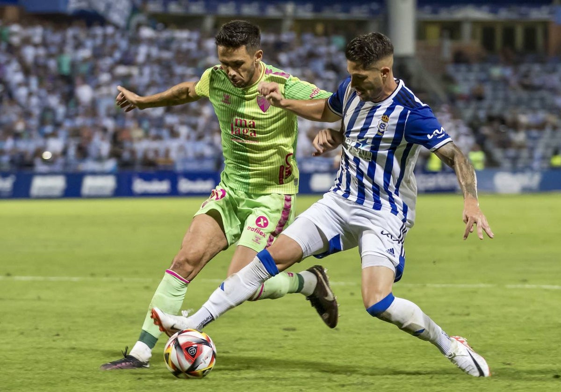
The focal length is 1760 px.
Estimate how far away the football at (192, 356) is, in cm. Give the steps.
Endpoints: (163, 353), (216, 353)
Real span ≈ 32.3 cm
Span in the image = 216 - 163 = 53 px
Distance = focal length × real span / span in the image = 1760 × 32.3 / 53 = 1072.6 cm
